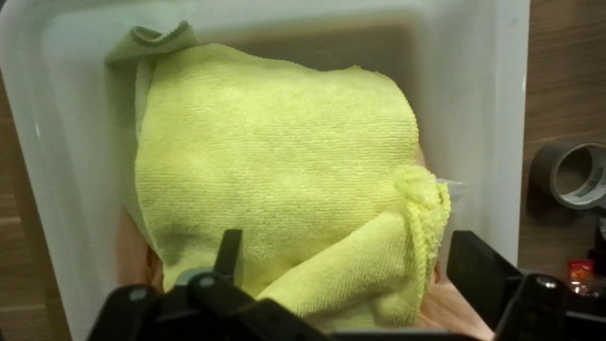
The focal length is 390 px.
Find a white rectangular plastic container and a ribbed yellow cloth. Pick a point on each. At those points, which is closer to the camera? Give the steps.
White rectangular plastic container: pixel (501, 104), depth ≈ 19.2 cm
Ribbed yellow cloth: pixel (278, 141), depth ≈ 21.6 cm
Compare the depths: 19.2 < 21.6
Closer to the camera: white rectangular plastic container
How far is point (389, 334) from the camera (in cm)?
9.5
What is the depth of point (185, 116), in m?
0.226
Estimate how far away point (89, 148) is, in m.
0.249
